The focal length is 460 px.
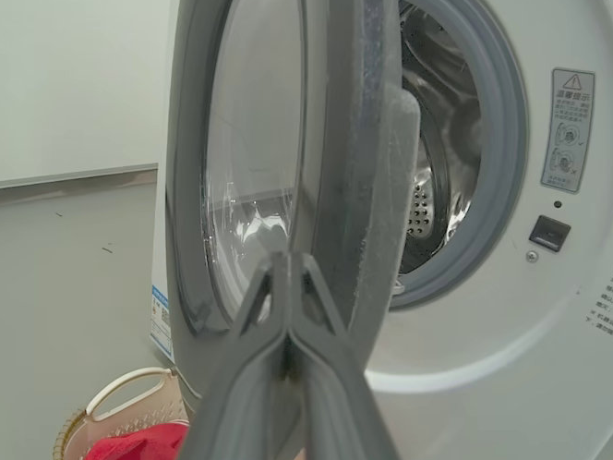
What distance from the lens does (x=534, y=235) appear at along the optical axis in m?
0.349

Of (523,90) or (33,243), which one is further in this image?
(33,243)

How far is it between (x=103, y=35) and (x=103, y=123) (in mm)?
201

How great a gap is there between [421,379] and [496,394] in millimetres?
72

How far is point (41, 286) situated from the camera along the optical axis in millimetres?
891

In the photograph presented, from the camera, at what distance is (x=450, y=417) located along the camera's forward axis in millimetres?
402

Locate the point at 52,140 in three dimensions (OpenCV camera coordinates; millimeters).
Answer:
(-611, -215, 1054)

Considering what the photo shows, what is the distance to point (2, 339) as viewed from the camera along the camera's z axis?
2.417 feet

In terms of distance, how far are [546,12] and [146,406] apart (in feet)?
1.697

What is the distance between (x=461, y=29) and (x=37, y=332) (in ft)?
2.642

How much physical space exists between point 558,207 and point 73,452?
47.9 cm

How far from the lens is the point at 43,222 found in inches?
45.08

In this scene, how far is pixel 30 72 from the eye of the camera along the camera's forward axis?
0.977 m

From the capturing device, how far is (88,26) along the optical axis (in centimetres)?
102.3

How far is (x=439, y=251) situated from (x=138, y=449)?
0.342m

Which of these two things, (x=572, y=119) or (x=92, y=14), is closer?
(x=572, y=119)

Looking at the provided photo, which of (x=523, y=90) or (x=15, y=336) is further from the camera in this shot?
(x=15, y=336)

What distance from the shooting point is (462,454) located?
0.399m

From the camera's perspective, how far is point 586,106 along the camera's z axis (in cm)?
30.8

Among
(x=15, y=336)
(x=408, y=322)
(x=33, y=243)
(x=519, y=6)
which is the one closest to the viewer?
(x=519, y=6)

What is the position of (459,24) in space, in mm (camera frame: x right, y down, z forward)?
(105, -142, 332)

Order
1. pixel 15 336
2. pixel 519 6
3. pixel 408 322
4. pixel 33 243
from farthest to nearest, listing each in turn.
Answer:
pixel 33 243 → pixel 15 336 → pixel 408 322 → pixel 519 6

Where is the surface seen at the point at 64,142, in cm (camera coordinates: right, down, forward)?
(-59.0, -21.3, 107.2)
